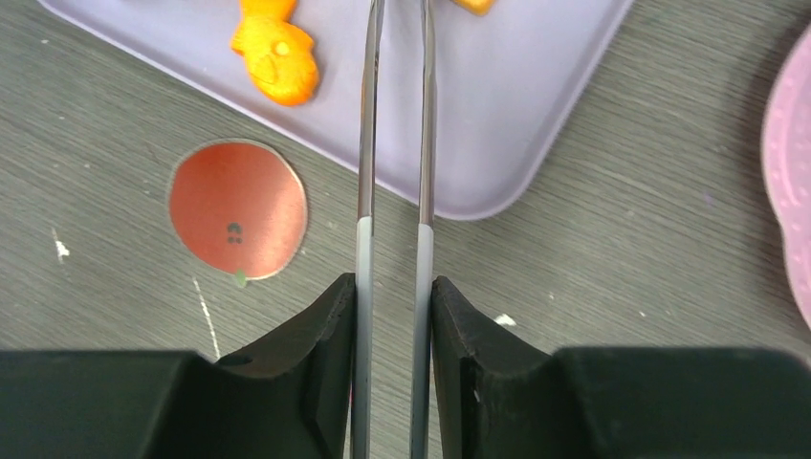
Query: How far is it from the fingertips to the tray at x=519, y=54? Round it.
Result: Approximately 13 centimeters
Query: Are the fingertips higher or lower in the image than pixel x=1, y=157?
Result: Lower
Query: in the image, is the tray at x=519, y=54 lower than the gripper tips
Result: No
